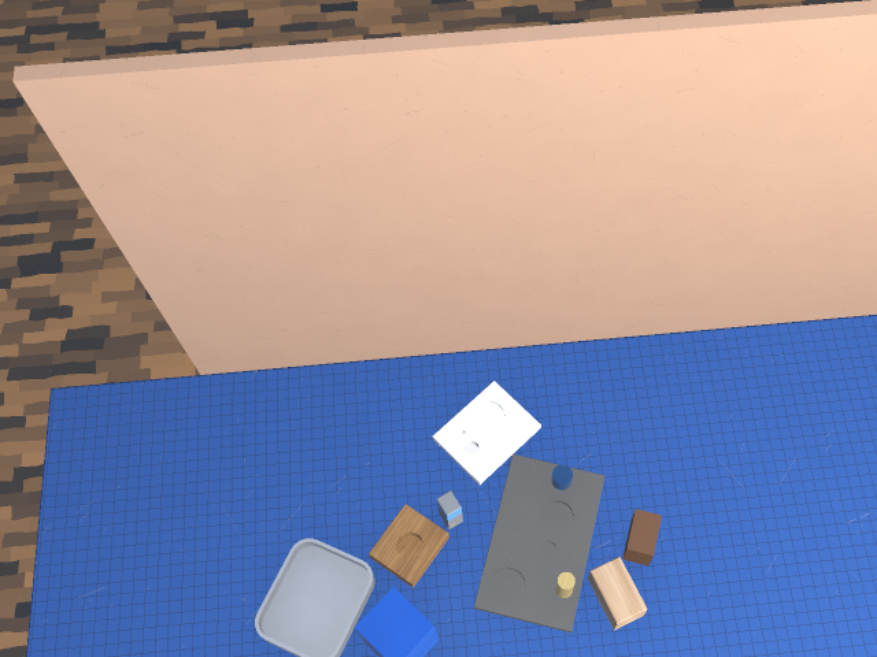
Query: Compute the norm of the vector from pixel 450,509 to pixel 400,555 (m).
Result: 0.075
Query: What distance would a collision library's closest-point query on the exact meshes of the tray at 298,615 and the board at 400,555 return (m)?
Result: 0.008
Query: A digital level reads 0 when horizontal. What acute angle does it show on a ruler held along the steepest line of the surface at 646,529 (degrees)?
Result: 0
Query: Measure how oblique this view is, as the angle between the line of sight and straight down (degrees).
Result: 26
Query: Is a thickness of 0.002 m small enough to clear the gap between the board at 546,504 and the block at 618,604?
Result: yes
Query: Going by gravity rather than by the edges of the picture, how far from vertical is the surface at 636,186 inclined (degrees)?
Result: 0
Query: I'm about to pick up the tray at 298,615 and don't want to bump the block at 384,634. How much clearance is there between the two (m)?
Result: 0.015
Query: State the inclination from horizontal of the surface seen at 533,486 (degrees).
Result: 0
